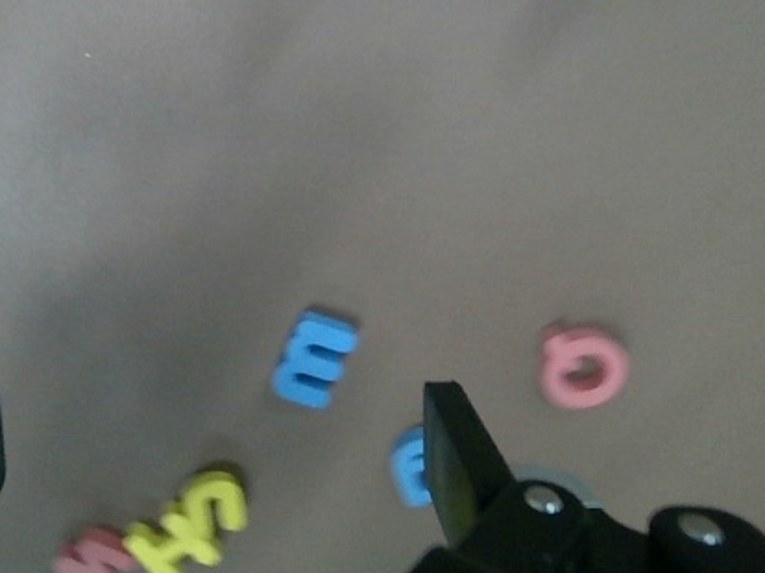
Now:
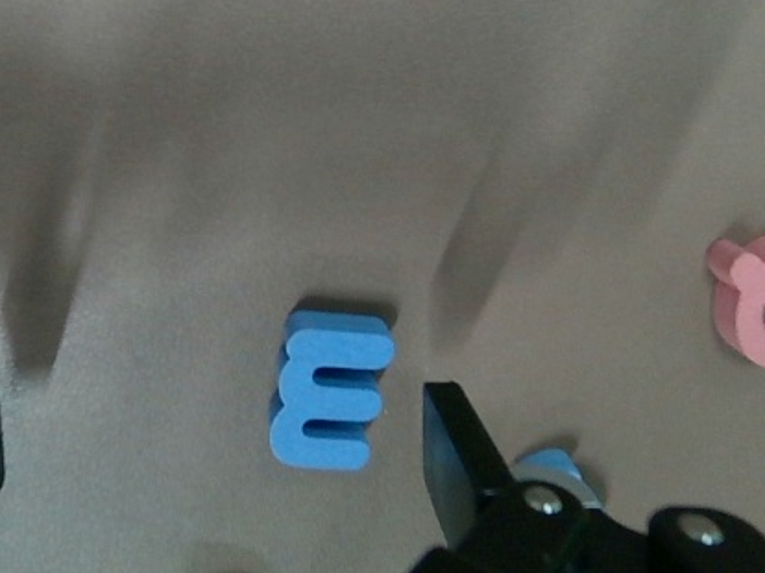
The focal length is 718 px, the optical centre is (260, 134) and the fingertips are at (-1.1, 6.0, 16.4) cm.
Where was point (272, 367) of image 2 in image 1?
[284, 338]
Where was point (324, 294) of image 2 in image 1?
[323, 305]
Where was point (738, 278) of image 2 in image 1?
[551, 348]
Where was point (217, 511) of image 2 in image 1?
[230, 416]
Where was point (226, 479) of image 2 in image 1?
[240, 398]
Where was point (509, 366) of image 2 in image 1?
[418, 372]
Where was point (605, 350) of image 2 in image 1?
[471, 374]
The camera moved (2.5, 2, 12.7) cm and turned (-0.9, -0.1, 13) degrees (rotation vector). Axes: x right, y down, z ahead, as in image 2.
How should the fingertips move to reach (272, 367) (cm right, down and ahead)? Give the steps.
Same point in image 1: (284, 338)
Lens distortion: small
With the camera's turn undone = (284, 338) rotated by (0.9, 0.1, -13) degrees = (329, 315)
Disparity in x = 329 - 272 = 57 px
Pixels from centre = 329 - 260 = 69 px
Depth = (focal length × move right - pixels from centre × move ahead) / disparity = (718 × 2.5 - 69 × 12.7) / 57 = (1795 - 876.3) / 57 = 918.7 / 57 = 16.1 cm
Right of the camera = (x - centre x) × depth / focal length = (272 - 260) × 16.1 / 718 = 0.3 cm
Down from the camera = (y - centre y) × depth / focal length = (367 - 134) × 16.1 / 718 = 5.2 cm
Offset = (right, down, depth) - fingertips = (0.3, 5.2, 16.1) - (-1.1, 6.0, 16.4) = (1.4, -0.8, -0.3) cm
If I closed now, would that point be between the fingertips? yes
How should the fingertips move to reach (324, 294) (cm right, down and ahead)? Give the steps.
Same point in image 1: (323, 305)
Lens distortion: small
With the camera's turn undone = (323, 305) rotated by (0.9, 0.1, -13) degrees = (359, 275)
Disparity in x = 359 - 324 = 35 px
Pixels from centre = 359 - 260 = 99 px
Depth = (focal length × move right - pixels from centre × move ahead) / disparity = (718 × 2.5 - 99 × 12.7) / 35 = (1795 - 1257.3) / 35 = 537.7 / 35 = 15.4 cm
Right of the camera = (x - centre x) × depth / focal length = (324 - 260) × 15.4 / 718 = 1.4 cm
Down from the camera = (y - centre y) × depth / focal length = (294 - 134) × 15.4 / 718 = 3.4 cm
Offset = (right, down, depth) - fingertips = (1.4, 3.4, 15.4) - (-1.1, 6.0, 16.4) = (2.5, -2.6, -1.0) cm
If I closed now, would that point be between the fingertips? no
